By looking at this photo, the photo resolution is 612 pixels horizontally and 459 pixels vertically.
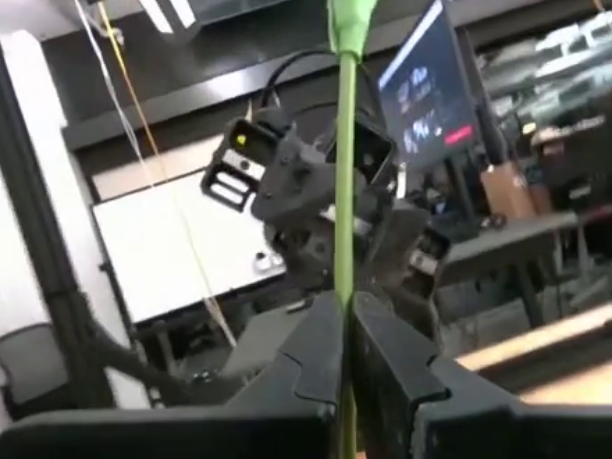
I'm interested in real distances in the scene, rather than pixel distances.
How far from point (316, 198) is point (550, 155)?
7.302 feet

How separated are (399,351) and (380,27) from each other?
142.88 inches

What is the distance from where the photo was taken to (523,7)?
136.67 inches

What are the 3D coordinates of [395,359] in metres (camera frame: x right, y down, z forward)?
(0.014, 0.021, 0.071)

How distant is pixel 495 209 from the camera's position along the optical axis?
2425 millimetres

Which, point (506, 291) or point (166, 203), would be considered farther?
point (506, 291)

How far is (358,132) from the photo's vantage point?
1.103 feet

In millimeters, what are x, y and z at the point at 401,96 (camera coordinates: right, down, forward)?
(264, -368, 1254)

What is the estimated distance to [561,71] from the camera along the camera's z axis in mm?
3514

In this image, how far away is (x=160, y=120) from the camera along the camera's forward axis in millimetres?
3291

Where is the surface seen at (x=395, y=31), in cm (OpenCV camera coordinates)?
(66.1, -145.9, 333.1)

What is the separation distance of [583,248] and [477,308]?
0.849 meters

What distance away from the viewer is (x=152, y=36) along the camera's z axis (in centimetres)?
331.2

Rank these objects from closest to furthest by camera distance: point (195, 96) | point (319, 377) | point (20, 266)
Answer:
1. point (319, 377)
2. point (20, 266)
3. point (195, 96)

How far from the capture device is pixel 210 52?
331.8cm

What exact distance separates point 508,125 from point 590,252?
3.674ft

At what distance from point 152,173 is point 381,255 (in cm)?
327.9

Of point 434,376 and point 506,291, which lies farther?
point 506,291

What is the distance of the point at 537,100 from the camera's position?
11.524ft

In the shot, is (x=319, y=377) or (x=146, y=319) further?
(x=146, y=319)

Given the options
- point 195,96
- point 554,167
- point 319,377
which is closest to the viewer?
point 319,377

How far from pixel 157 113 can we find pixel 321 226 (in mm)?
3270

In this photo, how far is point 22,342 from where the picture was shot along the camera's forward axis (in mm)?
2869
